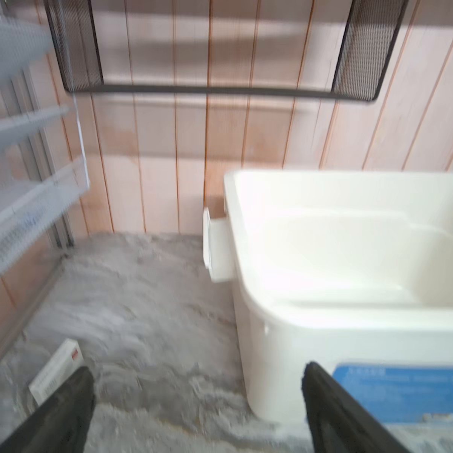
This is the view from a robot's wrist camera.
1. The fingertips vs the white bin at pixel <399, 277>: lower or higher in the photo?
Lower.
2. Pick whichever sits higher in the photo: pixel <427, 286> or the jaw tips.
Pixel <427, 286>.
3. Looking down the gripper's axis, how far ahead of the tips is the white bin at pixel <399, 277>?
25.4 cm.
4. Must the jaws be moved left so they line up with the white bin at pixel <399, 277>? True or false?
False.
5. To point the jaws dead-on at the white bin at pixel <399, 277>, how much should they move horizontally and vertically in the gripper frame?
31.5 cm to the right, 14.3 cm down.
